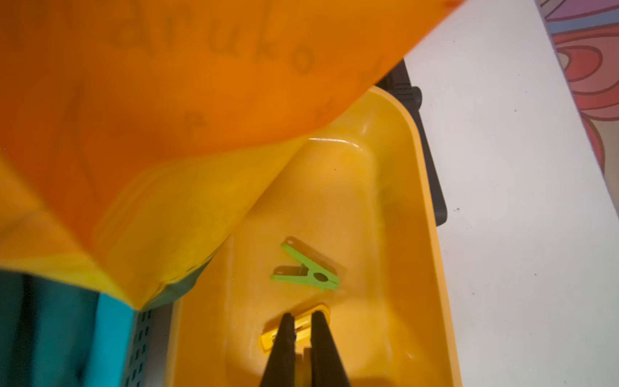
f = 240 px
### What distance separates the surface at (x=572, y=290) from the camera? Answer in m. Round it. Answer in a sentence.
It's roughly 0.23 metres from the lens.

### I need to know which is nearer the camera, the surface at (x=465, y=358) or the surface at (x=421, y=362). Answer in a sentence.
The surface at (x=421, y=362) is nearer.

### How far into the scene is the surface at (x=417, y=284), counting from the camera? Answer in m. Round it. Tell me briefly.
0.18 metres, roughly.

